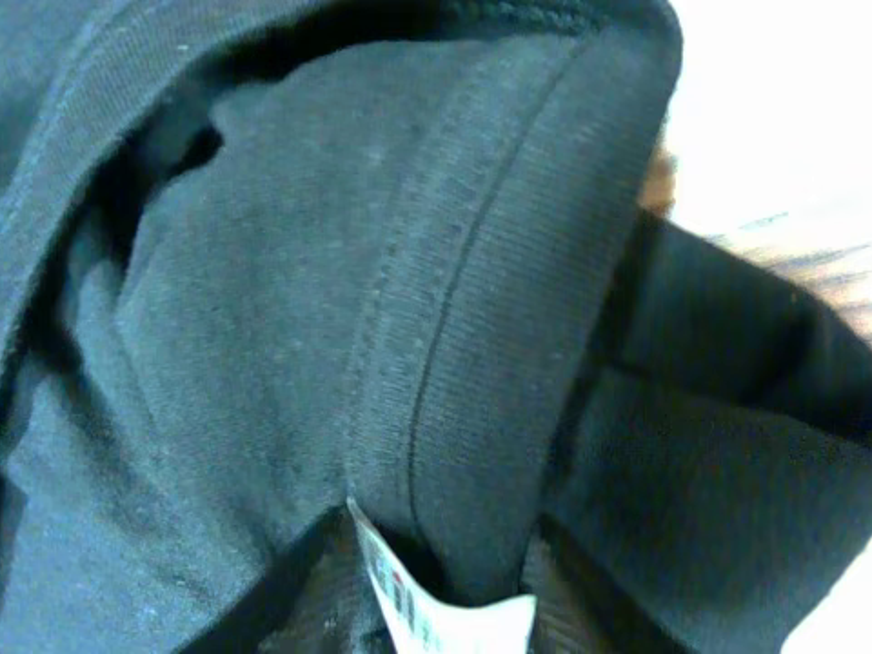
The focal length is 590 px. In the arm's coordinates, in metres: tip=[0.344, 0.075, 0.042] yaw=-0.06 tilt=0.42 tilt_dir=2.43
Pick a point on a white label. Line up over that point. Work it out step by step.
White label: pixel (438, 624)
Where the gripper would land: (433, 540)
Offset right in the image ≈ 0.005 m
Offset up in the image ≈ -0.004 m
Image right, in the arm's axes = (cos(yaw), sin(yaw)) = (cos(-0.06), sin(-0.06)) = (0.998, -0.060)
Image up, in the arm's axes = (-sin(yaw), cos(yaw)) = (0.060, 0.998)
Move = offset right × image right + offset up × image up = 0.005 × (0.998, -0.060) + (-0.004) × (0.060, 0.998) = (0.005, -0.004) m
Goal = tip + move = (0.344, 0.075) + (0.005, -0.004) = (0.349, 0.071) m
Length of the move = √(0.005² + (-0.004)²) = 0.006 m
Lined up to begin with (within 0.02 m)? 0.006 < 0.02, so yes
